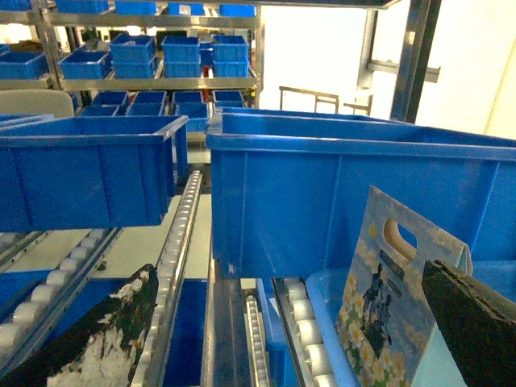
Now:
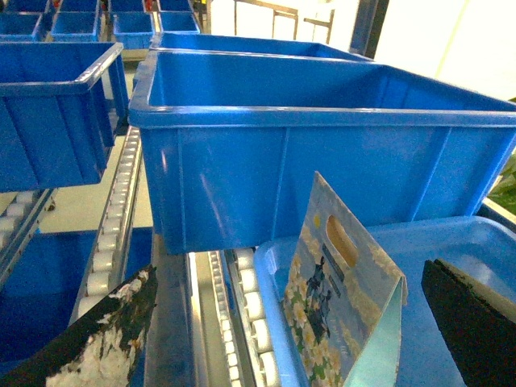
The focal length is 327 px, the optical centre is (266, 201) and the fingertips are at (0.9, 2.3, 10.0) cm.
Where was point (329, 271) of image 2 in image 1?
[388, 275]
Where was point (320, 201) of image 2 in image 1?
[376, 210]
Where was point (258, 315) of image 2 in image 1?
[311, 341]
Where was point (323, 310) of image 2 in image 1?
[383, 319]
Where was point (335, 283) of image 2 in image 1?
[395, 284]
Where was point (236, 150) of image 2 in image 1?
[293, 174]
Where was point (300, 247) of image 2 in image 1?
[355, 263]
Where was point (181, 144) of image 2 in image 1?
[246, 165]
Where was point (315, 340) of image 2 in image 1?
[374, 355]
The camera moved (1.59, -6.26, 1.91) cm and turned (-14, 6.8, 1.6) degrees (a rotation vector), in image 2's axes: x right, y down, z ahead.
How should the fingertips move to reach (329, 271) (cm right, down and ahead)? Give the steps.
Match in image 1: (388, 275)
Lens distortion: small
With the camera's turn undone = (388, 275) rotated by (14, -6.8, -1.6) degrees = (344, 190)
Disparity in y = 190 - 271 = -81 px
Pixels from centre = 190 - 201 = -11 px
Depth = (focal length · move down - pixels from centre · move ahead) / disparity = (327 · (-6.26) - (-11) · 1.91) / (-81) = (-2047.02 - (-21.01)) / (-81) = -2026.01 / (-81) = 25.0 cm
Right of the camera = (x - centre x) · depth / focal length = (329 - 266) · 25.0 / 327 = 4.8 cm
Down from the camera = (y - centre y) · depth / focal length = (271 - 201) · 25.0 / 327 = 5.4 cm
From the fingertips = (right, down, depth) - fingertips = (4.8, 5.4, 25.0) - (0.9, 2.3, 10.0) = (3.9, 3.1, 15.0) cm
Between the fingers? no
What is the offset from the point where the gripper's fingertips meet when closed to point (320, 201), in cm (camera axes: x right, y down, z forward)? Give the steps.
Match in image 1: (376, 210)
Lens distortion: small
With the camera's turn undone = (376, 210) rotated by (14, -6.8, -1.6) degrees = (335, 127)
Disparity in y = 127 - 201 = -74 px
Pixels from centre = 127 - 201 = -74 px
Depth = (focal length · move down - pixels from centre · move ahead) / disparity = (327 · (-6.26) - (-74) · 1.91) / (-74) = (-2047.02 - (-141.34)) / (-74) = -1905.68 / (-74) = 25.8 cm
Right of the camera = (x - centre x) · depth / focal length = (320 - 266) · 25.8 / 327 = 4.3 cm
Down from the camera = (y - centre y) · depth / focal length = (201 - 201) · 25.8 / 327 = 0.0 cm
From the fingertips = (right, down, depth) - fingertips = (4.3, 0.0, 25.8) - (0.9, 2.3, 10.0) = (3.4, -2.3, 15.8) cm
Between the fingers? no
